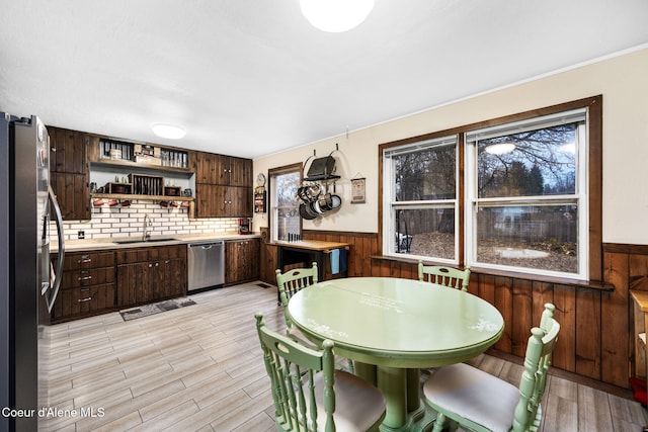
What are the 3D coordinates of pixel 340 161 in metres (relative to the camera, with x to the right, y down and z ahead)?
(0.24, -0.80, 3.95)

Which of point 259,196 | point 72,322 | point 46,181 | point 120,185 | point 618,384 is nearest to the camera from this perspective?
point 46,181

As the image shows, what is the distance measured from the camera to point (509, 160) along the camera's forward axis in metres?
2.60

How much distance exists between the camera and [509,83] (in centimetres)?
245

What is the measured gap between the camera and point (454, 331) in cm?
136

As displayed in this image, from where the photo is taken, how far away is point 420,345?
1226 mm

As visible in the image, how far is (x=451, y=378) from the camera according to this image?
144 centimetres

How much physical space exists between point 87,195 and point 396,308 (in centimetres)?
435

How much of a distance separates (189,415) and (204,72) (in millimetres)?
2547

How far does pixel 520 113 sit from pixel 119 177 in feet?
17.1

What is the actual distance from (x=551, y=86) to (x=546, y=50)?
461 mm

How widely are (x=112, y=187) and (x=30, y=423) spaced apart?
356 centimetres

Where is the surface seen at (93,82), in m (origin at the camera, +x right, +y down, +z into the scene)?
(-2.02, -1.17, 2.38)

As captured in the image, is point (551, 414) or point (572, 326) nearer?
point (551, 414)

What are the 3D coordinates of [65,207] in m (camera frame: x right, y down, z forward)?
(-3.42, -0.11, 3.59)

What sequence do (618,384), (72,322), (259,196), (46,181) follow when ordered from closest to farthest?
(46,181) → (618,384) → (72,322) → (259,196)

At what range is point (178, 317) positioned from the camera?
346cm

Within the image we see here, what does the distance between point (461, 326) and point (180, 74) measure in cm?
272

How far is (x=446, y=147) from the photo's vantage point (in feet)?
9.84

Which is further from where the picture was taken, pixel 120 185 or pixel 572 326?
pixel 120 185

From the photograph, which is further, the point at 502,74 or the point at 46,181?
the point at 502,74

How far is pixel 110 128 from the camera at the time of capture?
3604mm

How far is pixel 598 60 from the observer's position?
2061 mm
